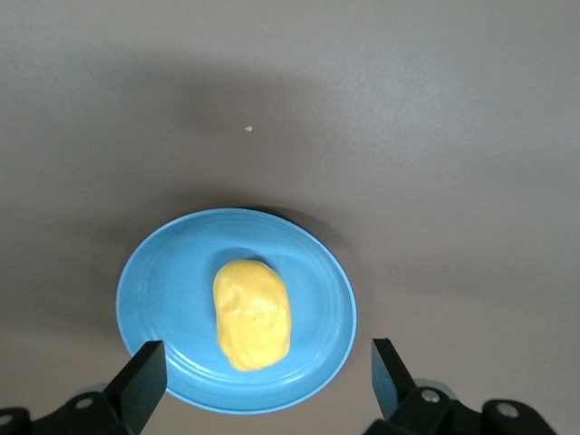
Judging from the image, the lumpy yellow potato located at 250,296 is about 8.5 cm long.
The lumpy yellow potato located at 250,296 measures 5.5 cm across.
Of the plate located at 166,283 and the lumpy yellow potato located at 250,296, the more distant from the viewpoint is the plate.
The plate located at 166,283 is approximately 19.8 cm in width.
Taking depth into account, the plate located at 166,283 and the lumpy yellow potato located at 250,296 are 8.9 cm apart.
